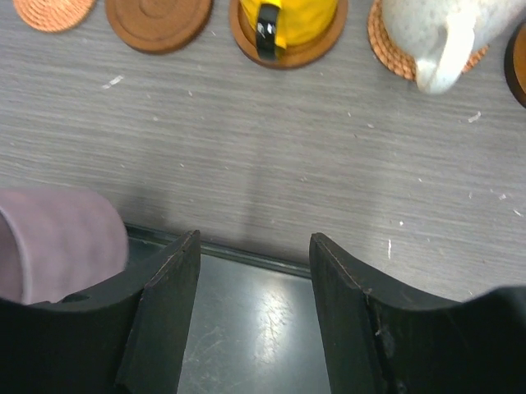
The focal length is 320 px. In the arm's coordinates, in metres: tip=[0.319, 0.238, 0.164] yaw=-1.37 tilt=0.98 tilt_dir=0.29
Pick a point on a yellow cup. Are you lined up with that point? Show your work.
Yellow cup: pixel (276, 20)
Going straight down, the gripper lands at: (279, 236)
Gap right in the picture ~ 0.008 m
Gap up in the picture ~ 0.147 m
Picture right, in the arm's axes = (cos(yaw), sin(yaw)) = (cos(-1.37), sin(-1.37)) = (0.199, -0.980)
Picture up, in the arm's axes = (-sin(yaw), cos(yaw)) = (0.980, 0.199)
Move = gap right * picture right + gap up * picture up = 0.008 * (0.199, -0.980) + 0.147 * (0.980, 0.199) = (0.146, 0.021) m
Goal = tip + move = (0.319, 0.238) + (0.146, 0.021) = (0.465, 0.259) m
Length of the move = sqrt(0.146**2 + 0.021**2) = 0.148 m
Lined up (within 0.02 m)? 0.148 >= 0.02, so no
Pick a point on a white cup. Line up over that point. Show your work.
White cup: pixel (439, 32)
Going straight down, the gripper lands at: (279, 236)
Gap right in the picture ~ 0.117 m
Gap up in the picture ~ 0.139 m
Picture right, in the arm's axes = (cos(yaw), sin(yaw)) = (cos(-1.37), sin(-1.37)) = (0.199, -0.980)
Picture up, in the arm's axes = (-sin(yaw), cos(yaw)) = (0.980, 0.199)
Move = gap right * picture right + gap up * picture up = 0.117 * (0.199, -0.980) + 0.139 * (0.980, 0.199) = (0.160, -0.087) m
Goal = tip + move = (0.319, 0.238) + (0.160, -0.087) = (0.479, 0.151) m
Length of the move = sqrt(0.160**2 + (-0.087)**2) = 0.182 m
Lined up already (within 0.02 m)? 0.182 >= 0.02, so no
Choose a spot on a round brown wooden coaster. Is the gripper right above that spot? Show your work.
Round brown wooden coaster: pixel (46, 16)
Going straight down, the gripper lands at: (279, 236)
Gap right in the picture ~ -0.237 m
Gap up in the picture ~ 0.228 m
Picture right, in the arm's axes = (cos(yaw), sin(yaw)) = (cos(-1.37), sin(-1.37)) = (0.199, -0.980)
Picture up, in the arm's axes = (-sin(yaw), cos(yaw)) = (0.980, 0.199)
Move = gap right * picture right + gap up * picture up = -0.237 * (0.199, -0.980) + 0.228 * (0.980, 0.199) = (0.176, 0.278) m
Goal = tip + move = (0.319, 0.238) + (0.176, 0.278) = (0.495, 0.516) m
Length of the move = sqrt(0.176**2 + 0.278**2) = 0.329 m
Lined up (within 0.02 m)? 0.329 >= 0.02, so no
